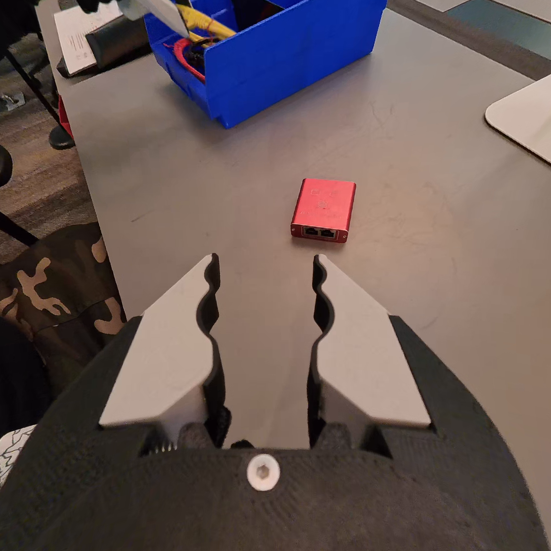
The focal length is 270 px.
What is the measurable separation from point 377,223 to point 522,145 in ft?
0.629

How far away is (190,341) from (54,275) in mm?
321

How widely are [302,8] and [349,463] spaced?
438 mm

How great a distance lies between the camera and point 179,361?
0.074 meters

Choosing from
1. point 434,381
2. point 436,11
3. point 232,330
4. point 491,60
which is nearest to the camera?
point 434,381

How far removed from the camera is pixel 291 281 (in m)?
0.277

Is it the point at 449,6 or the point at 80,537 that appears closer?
the point at 80,537

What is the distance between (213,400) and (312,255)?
0.753 feet

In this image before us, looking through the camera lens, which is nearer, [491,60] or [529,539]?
[529,539]

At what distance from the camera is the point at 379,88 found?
40.0 cm

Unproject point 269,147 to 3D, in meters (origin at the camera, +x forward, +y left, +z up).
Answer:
(0.371, 0.009, 0.169)

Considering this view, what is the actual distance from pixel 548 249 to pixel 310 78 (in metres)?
0.363

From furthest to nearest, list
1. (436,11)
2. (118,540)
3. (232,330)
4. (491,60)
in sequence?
(436,11) > (491,60) > (232,330) > (118,540)

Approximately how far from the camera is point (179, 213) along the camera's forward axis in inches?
13.21

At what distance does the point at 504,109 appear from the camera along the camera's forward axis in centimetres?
34.6

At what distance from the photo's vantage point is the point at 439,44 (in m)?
0.430

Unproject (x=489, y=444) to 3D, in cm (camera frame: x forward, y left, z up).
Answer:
(5.8, -4.5, -3.6)

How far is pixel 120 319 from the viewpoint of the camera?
0.992 feet

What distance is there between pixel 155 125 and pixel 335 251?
34.7cm

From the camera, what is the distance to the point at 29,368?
24.1 cm

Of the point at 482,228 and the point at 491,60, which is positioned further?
the point at 491,60

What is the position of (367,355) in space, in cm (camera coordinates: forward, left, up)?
(7.8, -2.6, -2.3)

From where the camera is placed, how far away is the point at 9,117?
1.832 metres
